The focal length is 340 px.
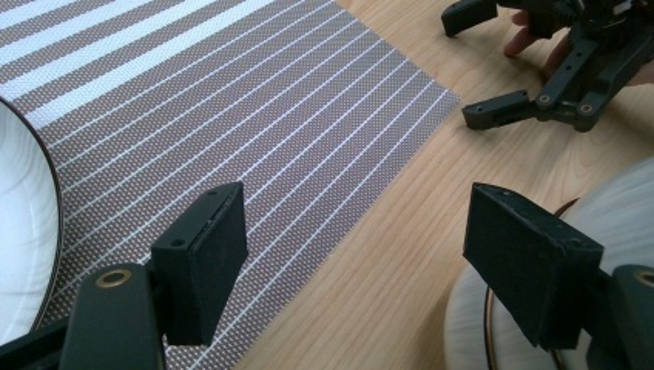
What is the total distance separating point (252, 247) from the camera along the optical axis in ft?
0.555

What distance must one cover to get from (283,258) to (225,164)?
6.1 centimetres

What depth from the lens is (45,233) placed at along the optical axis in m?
0.132

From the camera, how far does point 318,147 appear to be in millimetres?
203

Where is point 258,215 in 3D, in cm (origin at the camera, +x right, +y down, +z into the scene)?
(-3.5, 1.6, 17.7)

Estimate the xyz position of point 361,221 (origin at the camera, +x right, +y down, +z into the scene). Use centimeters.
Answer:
(2.0, 2.1, 18.9)

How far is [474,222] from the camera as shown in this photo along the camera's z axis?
0.313ft

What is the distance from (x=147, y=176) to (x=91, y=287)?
12.2cm

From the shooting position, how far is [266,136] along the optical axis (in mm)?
197

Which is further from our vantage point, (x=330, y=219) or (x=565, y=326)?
(x=330, y=219)

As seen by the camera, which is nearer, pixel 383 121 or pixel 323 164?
pixel 323 164

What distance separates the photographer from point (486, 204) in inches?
3.52

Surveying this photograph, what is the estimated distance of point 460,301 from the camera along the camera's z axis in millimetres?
140

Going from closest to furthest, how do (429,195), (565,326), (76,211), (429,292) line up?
(565,326) → (76,211) → (429,292) → (429,195)

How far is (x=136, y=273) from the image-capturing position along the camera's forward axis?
0.215 ft

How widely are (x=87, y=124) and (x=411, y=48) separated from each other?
22.3 cm

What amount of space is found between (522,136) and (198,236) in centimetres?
25.2
